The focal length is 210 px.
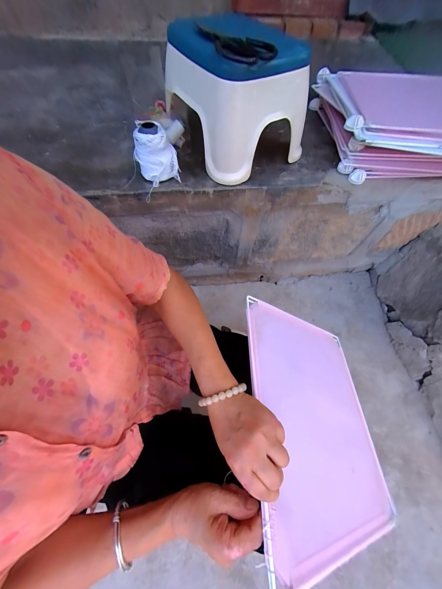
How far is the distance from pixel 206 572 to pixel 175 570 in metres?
0.08

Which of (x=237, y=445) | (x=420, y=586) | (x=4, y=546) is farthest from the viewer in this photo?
(x=420, y=586)

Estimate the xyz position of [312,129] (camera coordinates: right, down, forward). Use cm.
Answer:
(25.7, -46.2, 58.5)

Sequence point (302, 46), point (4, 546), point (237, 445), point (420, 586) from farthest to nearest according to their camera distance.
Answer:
1. point (420, 586)
2. point (302, 46)
3. point (237, 445)
4. point (4, 546)

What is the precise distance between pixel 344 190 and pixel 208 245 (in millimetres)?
388

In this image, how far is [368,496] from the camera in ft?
1.17

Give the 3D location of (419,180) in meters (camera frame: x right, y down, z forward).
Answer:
(0.493, -0.282, 0.518)

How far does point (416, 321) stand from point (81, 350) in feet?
3.26

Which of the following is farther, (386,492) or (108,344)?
(386,492)

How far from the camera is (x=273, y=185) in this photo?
0.49 m

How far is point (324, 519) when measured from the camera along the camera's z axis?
279 mm

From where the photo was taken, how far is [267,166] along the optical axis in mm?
522

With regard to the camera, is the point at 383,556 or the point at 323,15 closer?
the point at 383,556

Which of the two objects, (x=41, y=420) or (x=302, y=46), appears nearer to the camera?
(x=41, y=420)

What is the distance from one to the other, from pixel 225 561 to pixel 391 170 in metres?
0.75

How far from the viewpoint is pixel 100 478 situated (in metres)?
0.28

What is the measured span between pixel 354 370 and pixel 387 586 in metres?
0.52

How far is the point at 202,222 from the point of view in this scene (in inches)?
22.54

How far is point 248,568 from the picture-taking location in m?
0.54

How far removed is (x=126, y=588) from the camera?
52.3cm

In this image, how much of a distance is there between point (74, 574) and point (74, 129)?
86.0cm

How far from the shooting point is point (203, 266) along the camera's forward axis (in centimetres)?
77.1

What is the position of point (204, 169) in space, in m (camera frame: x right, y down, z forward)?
(-0.040, -0.300, 0.502)
